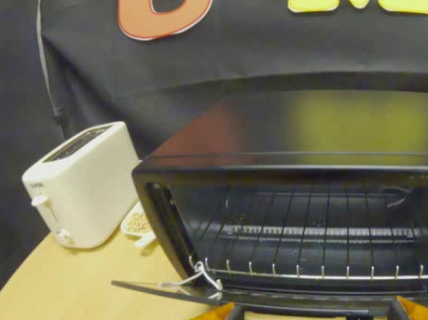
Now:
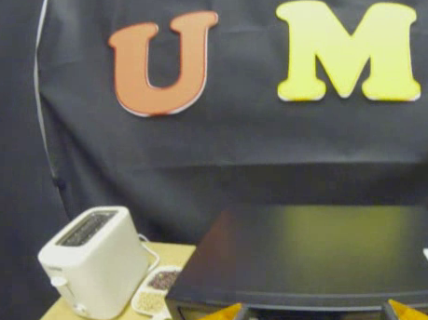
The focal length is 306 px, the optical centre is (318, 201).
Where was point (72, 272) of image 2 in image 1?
[53, 186]
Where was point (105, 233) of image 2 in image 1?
[96, 142]
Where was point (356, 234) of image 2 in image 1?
[379, 110]
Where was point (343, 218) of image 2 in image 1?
[363, 99]
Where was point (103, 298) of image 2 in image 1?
[88, 220]
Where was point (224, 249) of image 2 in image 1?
[217, 127]
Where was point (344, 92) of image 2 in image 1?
[359, 4]
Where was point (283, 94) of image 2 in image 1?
[293, 6]
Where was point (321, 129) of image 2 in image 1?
[336, 40]
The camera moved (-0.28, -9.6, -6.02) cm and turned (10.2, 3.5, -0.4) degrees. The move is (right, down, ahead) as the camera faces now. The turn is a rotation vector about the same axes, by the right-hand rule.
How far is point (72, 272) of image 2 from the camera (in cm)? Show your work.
In image 1: (53, 186)
Lens distortion: too large to triangulate
Depth by eye ≈ 33.6 cm
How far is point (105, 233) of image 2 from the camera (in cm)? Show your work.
In image 1: (96, 142)
Lens distortion: too large to triangulate
Depth by eye ≈ 41.2 cm
